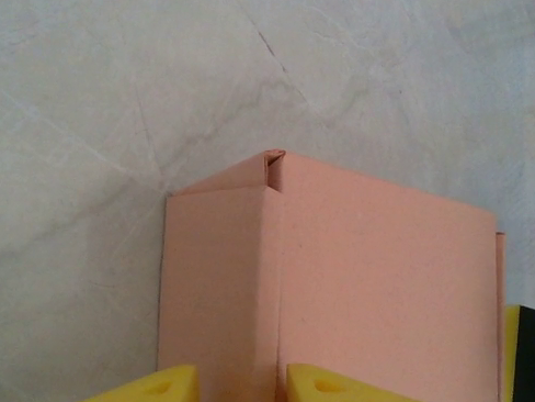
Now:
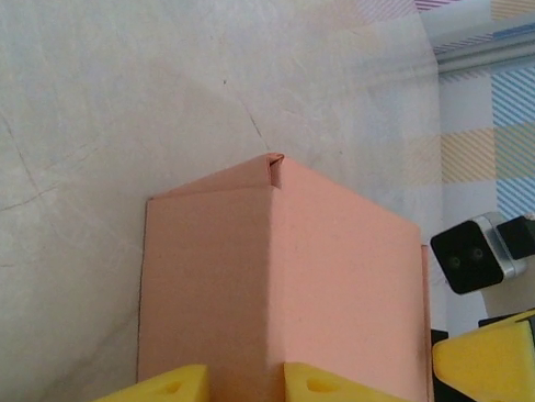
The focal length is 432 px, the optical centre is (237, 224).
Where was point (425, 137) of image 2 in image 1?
out of view
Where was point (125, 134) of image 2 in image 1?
[74, 26]
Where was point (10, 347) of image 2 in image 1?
out of view
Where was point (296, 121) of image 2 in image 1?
[330, 46]
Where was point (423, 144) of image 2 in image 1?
out of view
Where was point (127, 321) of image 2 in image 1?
[72, 223]
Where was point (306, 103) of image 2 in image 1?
[346, 28]
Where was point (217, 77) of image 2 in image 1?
out of view
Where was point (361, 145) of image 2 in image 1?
[434, 88]
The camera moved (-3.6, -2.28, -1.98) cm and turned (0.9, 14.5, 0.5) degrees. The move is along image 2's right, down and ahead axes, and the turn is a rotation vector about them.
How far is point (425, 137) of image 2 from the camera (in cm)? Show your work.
Same point in image 1: out of view, so can't triangulate
Depth ~ 55.1 cm
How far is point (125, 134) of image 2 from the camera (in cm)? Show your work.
Same point in image 1: (74, 26)
Lens distortion: small
With the camera's turn undone = (74, 26) rotated by (-0.9, -14.5, -0.5) degrees = (-68, 8)
Disparity in x = -68 - 125 = -193 px
Pixels from centre = -68 - 237 = -305 px
Depth = (focal length * move right - pixels from centre * move ahead) / disparity = (432 * (-3.6) - (-305) * (-1.98)) / (-193) = (-1555.2 - 603.9) / (-193) = -2159.1 / (-193) = 11.2 cm
